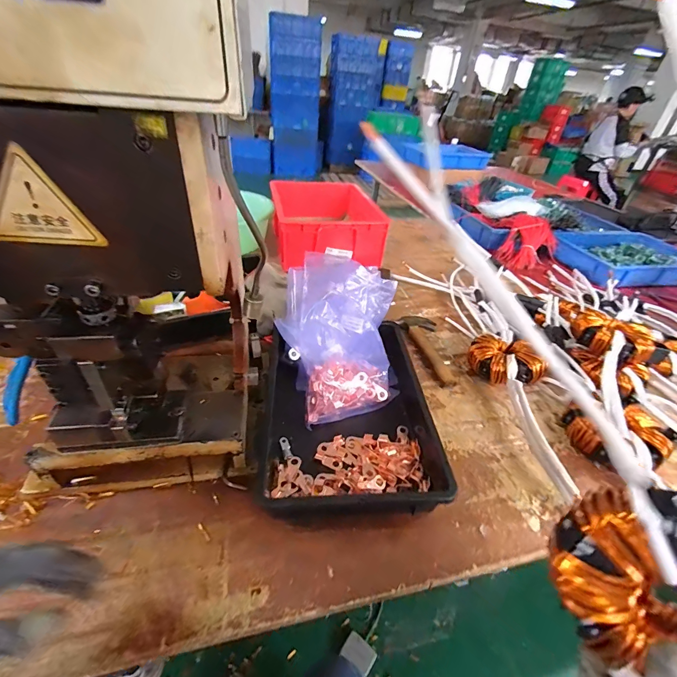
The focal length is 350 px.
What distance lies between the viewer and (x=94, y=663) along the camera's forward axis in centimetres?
32.8

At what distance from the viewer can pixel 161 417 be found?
1.428 ft

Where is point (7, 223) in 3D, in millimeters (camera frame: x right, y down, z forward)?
(-247, -86, 258)

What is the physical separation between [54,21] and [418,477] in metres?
0.550

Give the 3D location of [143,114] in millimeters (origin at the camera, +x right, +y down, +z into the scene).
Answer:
(-130, -149, 230)

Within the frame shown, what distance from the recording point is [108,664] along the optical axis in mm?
328

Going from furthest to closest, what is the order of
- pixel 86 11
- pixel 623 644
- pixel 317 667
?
pixel 317 667 > pixel 623 644 > pixel 86 11

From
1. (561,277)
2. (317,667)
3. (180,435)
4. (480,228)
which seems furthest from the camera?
(480,228)

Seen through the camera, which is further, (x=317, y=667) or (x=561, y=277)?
(x=561, y=277)

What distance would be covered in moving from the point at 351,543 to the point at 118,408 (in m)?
0.320

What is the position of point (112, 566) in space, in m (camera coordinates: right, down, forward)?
(-0.255, 0.256, 0.390)

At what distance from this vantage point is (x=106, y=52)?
19.3 centimetres

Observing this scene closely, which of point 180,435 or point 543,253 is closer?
point 180,435

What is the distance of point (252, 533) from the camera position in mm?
429

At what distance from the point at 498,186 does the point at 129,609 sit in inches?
69.13

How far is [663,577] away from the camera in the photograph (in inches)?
7.79

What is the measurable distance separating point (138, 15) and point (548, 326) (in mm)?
804

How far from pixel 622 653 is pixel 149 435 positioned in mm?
461

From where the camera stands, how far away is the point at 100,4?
0.180 metres

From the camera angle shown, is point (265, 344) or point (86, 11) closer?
point (86, 11)

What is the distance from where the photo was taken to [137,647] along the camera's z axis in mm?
337

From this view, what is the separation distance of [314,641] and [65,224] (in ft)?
3.440

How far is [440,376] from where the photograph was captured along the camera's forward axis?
2.138ft
